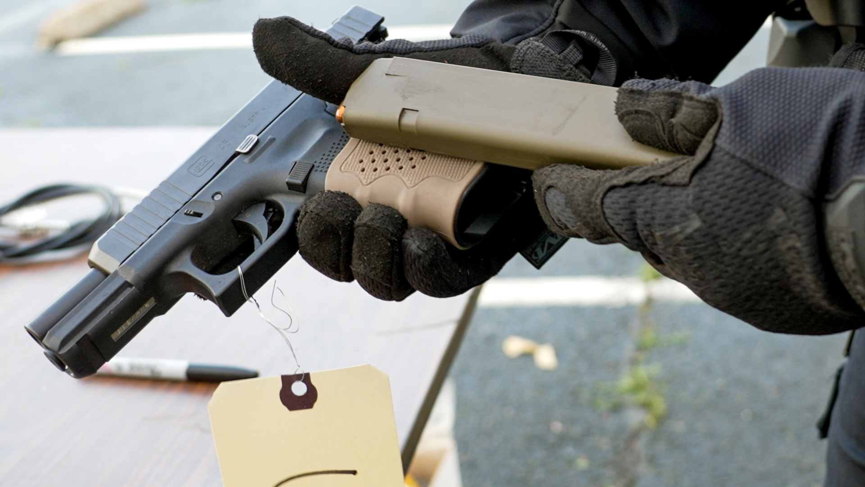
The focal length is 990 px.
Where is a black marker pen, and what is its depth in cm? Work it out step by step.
Position in the image: (172, 371)
Endpoints: (99, 367), (257, 374)
Span in pixels = √((257 − 99)² + (374 − 367)²) = 158 px
Real span ≈ 12.0 cm
Depth = focal length × real span ÷ span in pixels = 990 × 12.0 ÷ 158 = 75.2 cm
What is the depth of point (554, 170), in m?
0.608
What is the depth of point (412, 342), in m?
0.768
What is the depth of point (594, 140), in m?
0.600
